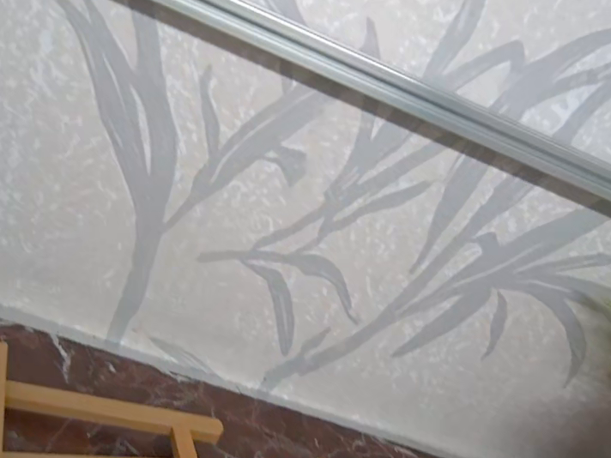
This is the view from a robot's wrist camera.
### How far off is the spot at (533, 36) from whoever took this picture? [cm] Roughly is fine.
61cm

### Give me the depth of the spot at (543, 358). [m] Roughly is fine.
0.82m

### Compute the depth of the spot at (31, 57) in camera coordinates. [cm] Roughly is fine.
51cm

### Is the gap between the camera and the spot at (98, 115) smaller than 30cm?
no

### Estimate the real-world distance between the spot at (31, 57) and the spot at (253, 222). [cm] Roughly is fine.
29cm

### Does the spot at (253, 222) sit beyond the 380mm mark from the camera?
yes

